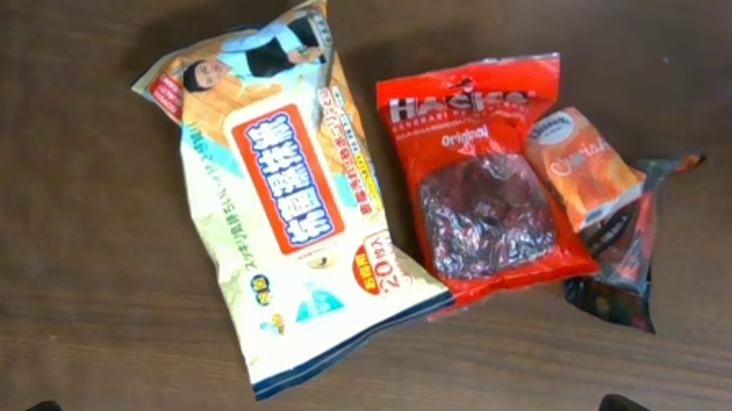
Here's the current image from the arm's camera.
The distance between the camera and the surface at (275,369) comes out to 12.8 inches.
The z-distance from the camera to the surface at (600,48) is 16.0 inches.
The distance between the camera and the surface at (352,382) comes out to 13.6 inches.
